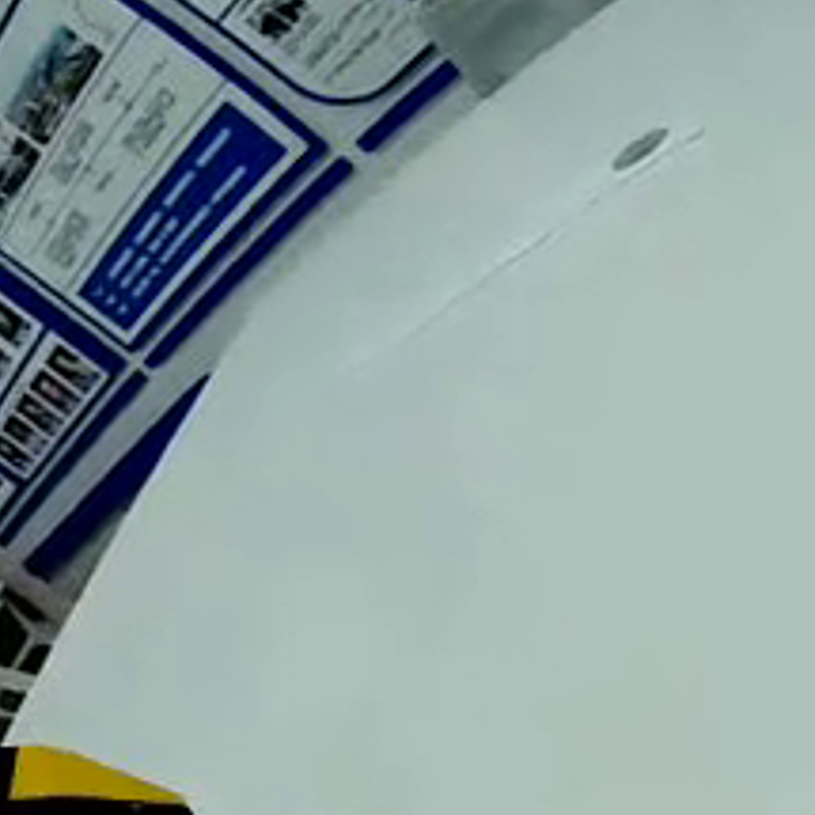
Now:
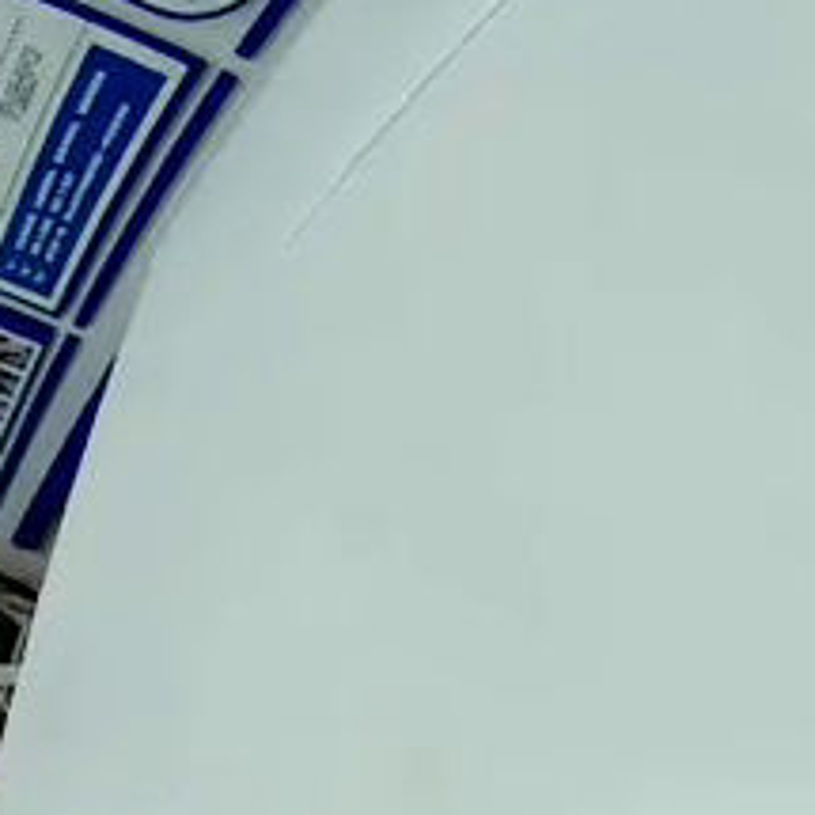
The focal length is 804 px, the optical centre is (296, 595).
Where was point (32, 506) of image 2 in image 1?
[56, 530]
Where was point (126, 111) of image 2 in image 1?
[242, 174]
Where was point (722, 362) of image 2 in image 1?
[650, 550]
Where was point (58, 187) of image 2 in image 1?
[161, 229]
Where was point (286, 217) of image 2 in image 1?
[373, 337]
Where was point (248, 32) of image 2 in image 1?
[371, 126]
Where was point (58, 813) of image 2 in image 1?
hidden
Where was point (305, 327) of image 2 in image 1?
[370, 442]
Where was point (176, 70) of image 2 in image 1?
[297, 146]
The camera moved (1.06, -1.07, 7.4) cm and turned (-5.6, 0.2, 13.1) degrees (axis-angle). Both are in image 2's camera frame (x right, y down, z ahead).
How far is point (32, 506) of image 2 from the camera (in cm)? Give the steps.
Same point in image 1: (56, 530)
Lens distortion: too large to triangulate
Depth ≈ 367.0 cm
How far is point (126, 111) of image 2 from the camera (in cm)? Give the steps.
Same point in image 1: (242, 174)
Lens distortion: too large to triangulate
Depth ≈ 197.5 cm
